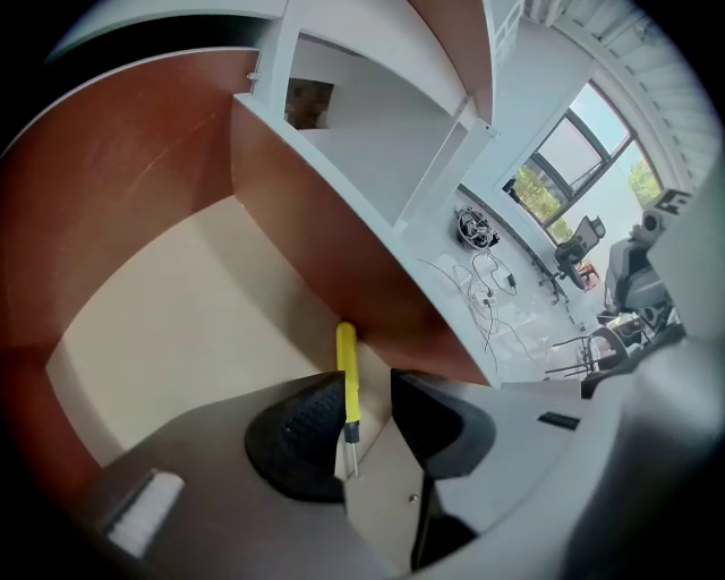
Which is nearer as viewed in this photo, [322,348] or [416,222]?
[322,348]

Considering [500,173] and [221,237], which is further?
[500,173]

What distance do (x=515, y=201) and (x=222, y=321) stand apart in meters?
3.642

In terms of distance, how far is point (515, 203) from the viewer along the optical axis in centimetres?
216.2

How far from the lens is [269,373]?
0.126m

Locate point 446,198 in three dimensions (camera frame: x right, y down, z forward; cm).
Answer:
(74.8, -85.7, 143.2)

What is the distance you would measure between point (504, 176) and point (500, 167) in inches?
8.11

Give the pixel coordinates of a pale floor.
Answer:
(181, 327)

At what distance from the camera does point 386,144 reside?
0.479m

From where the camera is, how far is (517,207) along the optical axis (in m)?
2.193

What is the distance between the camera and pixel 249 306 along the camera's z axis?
0.437ft

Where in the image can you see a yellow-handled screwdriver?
(351,380)

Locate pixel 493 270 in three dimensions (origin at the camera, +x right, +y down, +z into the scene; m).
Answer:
(1.114, -0.168, 1.322)

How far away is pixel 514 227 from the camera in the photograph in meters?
2.341

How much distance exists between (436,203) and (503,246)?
1.076 m

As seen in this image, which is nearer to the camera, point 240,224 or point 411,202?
point 240,224

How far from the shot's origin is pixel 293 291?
147 millimetres

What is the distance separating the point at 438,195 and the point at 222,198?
5.388 ft

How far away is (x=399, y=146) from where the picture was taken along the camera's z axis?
1.527ft
